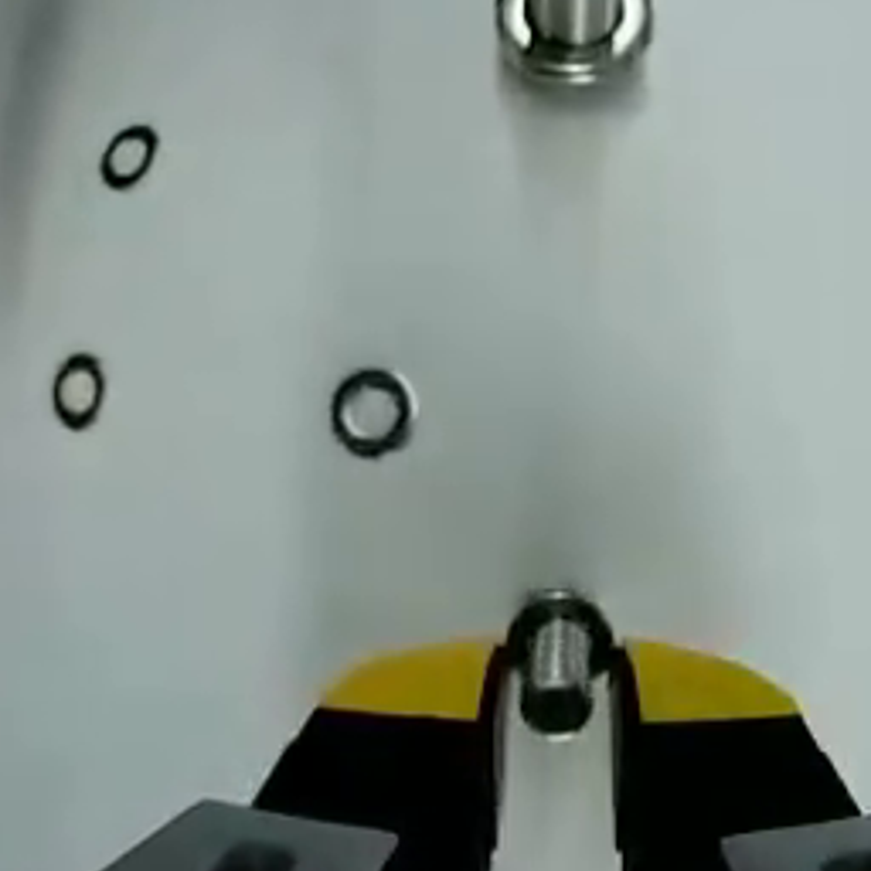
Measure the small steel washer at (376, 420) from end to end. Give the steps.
Real size ≈ 1.8 cm
Edges: (355, 376), (391, 449)
Size in the image = sqrt((391 - 355)^2 + (449 - 376)^2) = 81 px
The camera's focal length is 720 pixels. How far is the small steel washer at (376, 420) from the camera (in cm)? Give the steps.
Distance = focal length * real size / size in the image = 720 * 1.8 / 81 = 16.0 cm
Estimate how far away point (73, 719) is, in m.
0.138
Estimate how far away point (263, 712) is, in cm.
13.8
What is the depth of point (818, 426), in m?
0.145
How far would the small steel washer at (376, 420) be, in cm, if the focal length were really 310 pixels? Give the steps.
Distance = focal length * real size / size in the image = 310 * 1.8 / 81 = 6.9 cm
